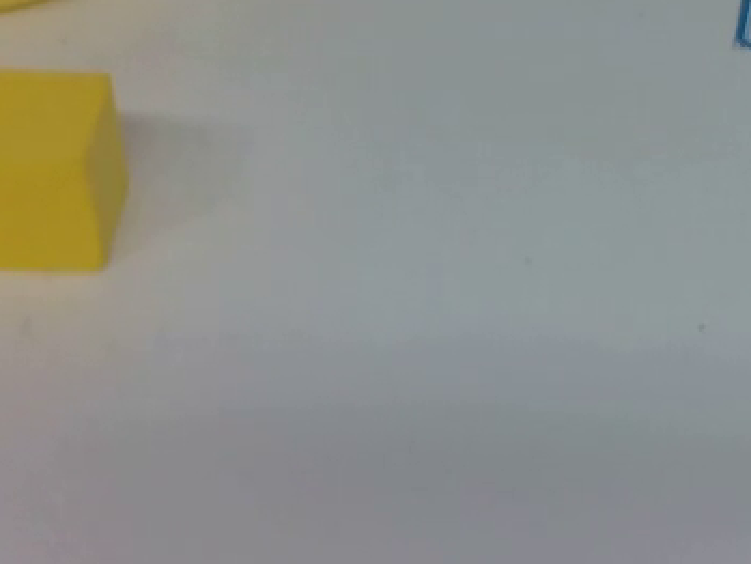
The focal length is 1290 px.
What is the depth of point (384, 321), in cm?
32.9
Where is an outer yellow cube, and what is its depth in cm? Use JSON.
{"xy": [26, 171], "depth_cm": 30.6}
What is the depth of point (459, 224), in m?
0.359
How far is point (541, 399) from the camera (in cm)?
31.6
